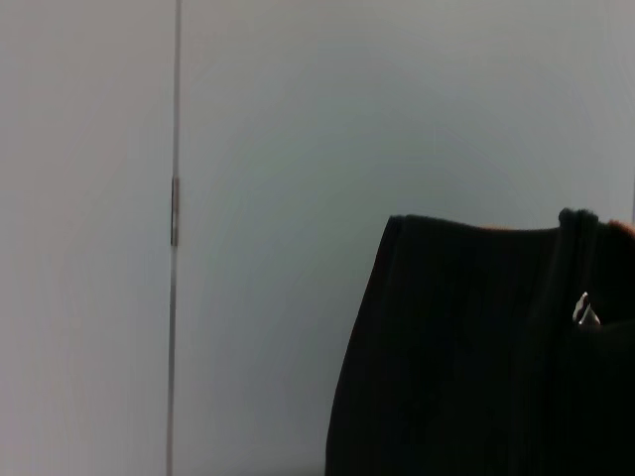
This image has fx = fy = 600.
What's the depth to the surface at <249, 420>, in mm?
424 millimeters.
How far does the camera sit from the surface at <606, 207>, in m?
0.53 meters.
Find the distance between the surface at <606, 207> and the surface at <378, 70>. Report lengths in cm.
24 centimeters.
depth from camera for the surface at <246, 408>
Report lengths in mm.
422 millimeters.
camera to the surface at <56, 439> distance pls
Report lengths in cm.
39 centimeters.
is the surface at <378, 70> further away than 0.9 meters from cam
No.
